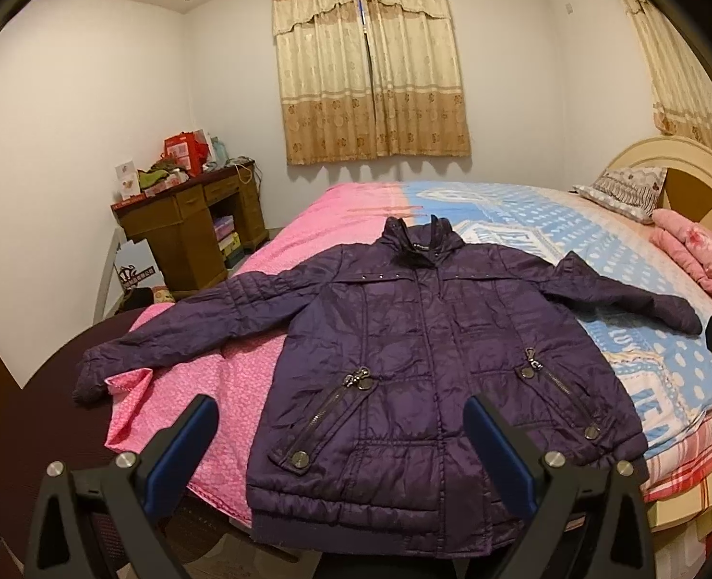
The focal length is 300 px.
the depth at the spot at column 153, row 394? No need to be exact. -> 289 millimetres.
the depth at the spot at column 210, row 164? No need to be exact. -> 1929 millimetres.
the depth at the spot at column 335, row 453? No need to be exact. -> 233 millimetres.
the depth at the spot at column 335, row 264? No need to be exact. -> 536 millimetres.
the depth at the spot at column 499, row 461? No need to be exact. -> 74 millimetres.
